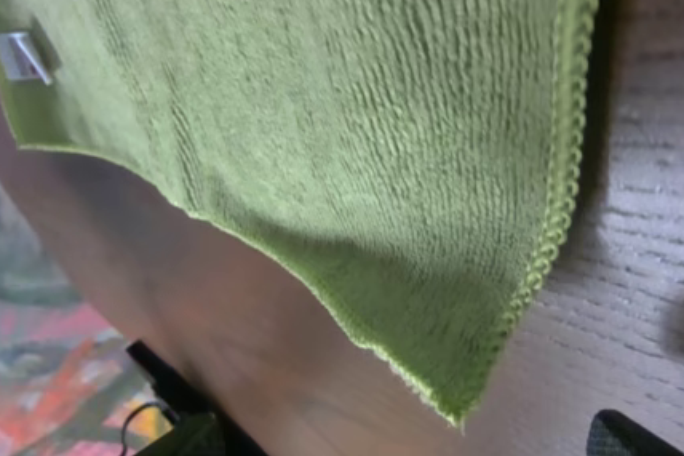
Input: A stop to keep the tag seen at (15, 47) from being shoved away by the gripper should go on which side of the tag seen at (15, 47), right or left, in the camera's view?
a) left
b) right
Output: a)
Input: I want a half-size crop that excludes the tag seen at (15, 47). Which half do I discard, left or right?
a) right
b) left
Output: b)
